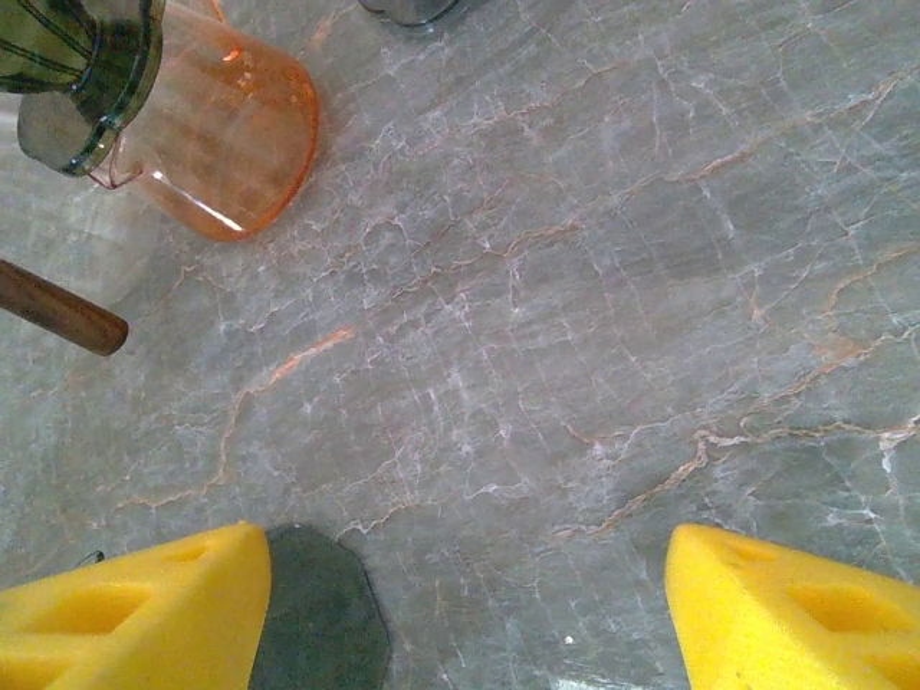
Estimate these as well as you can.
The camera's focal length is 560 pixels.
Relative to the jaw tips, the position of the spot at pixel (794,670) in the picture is lower.
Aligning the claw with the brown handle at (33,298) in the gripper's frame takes 8.1 inches left and 1.0 inches down.
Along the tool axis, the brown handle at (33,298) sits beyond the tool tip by 7.0 inches.
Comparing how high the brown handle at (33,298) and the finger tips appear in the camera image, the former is higher.
